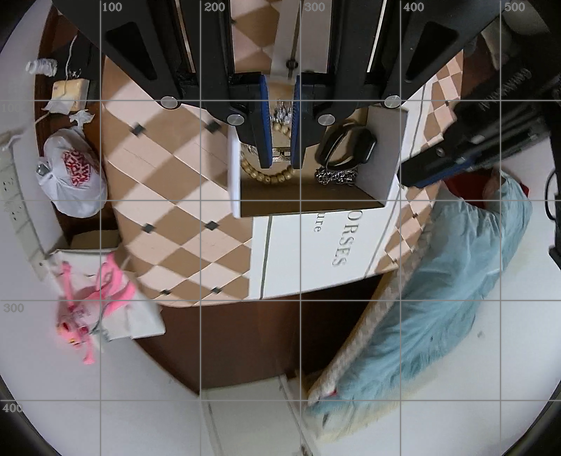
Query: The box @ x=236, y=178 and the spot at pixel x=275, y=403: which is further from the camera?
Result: spot at pixel x=275, y=403
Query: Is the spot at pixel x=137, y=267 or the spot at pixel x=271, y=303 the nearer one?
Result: spot at pixel x=137, y=267
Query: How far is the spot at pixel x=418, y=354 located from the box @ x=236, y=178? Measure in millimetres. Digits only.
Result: 2006
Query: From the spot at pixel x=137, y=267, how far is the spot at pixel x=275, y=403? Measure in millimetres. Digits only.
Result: 2211
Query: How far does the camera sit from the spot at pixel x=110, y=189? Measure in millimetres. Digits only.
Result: 195
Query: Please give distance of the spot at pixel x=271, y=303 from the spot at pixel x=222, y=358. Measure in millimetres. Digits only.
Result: 727
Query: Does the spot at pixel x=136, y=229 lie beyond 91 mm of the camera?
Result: Yep
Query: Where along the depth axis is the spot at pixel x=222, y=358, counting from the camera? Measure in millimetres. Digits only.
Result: 1316
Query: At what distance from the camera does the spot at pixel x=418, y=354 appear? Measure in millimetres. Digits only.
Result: 1275
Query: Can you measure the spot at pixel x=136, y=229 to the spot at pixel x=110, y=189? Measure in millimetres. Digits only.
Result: 61
